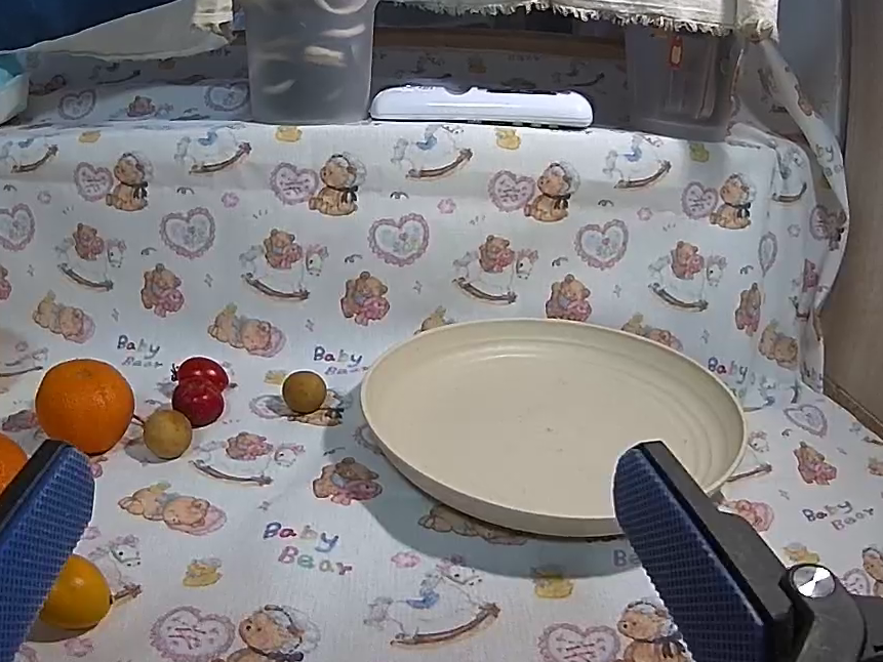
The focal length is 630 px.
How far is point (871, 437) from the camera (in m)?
0.281
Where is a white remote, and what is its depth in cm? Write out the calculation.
Position in the image: (403, 100)
Edges: (374, 100), (591, 110)
Apparent size = sqrt((591 - 374)^2 + (110 - 100)^2) = 217 px
Actual size: about 13.8 cm
Depth = focal length * actual size / apparent size = 630 * 13.8 / 217 = 40.1 cm
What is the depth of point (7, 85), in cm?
42.6
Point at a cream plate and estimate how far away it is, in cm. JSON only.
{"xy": [511, 420], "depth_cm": 31.3}
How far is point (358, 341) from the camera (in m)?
0.399
